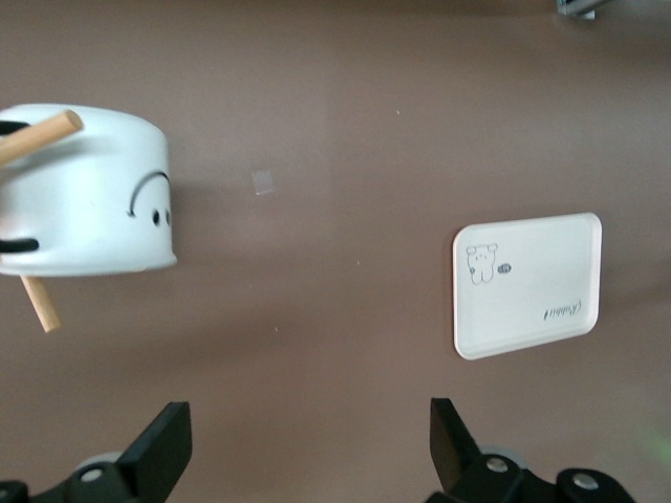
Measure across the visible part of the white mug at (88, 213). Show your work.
Physical span ~ 10.0 cm
Opposite edges: (88, 107), (88, 275)
Apparent span = 275 - 107 = 168 px
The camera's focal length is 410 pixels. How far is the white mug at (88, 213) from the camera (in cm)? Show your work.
Depth = focal length * physical span / apparent span = 410 * 10.0 / 168 = 24.4 cm
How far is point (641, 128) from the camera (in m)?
0.726
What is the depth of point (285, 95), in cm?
52.4
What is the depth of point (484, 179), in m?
0.636
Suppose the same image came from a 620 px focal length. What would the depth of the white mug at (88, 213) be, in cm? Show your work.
Depth = focal length * physical span / apparent span = 620 * 10.0 / 168 = 36.9 cm
